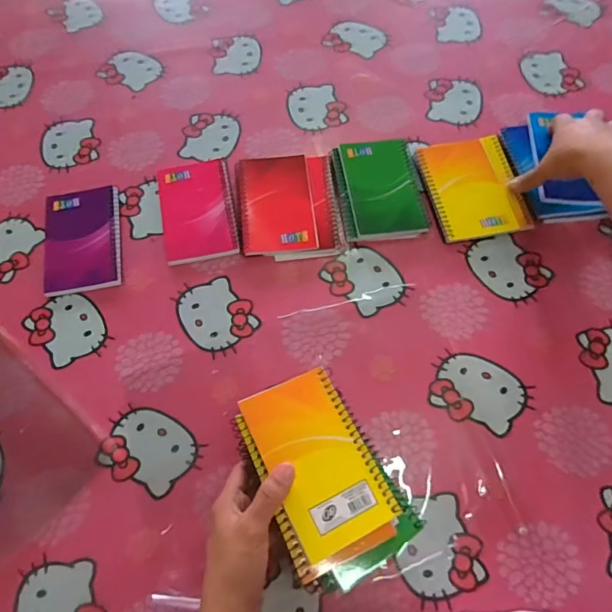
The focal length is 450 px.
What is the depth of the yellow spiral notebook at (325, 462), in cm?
35.8
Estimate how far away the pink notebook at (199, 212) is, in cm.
52.3
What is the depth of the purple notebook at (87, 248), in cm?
51.1
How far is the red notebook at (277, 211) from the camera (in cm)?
52.1
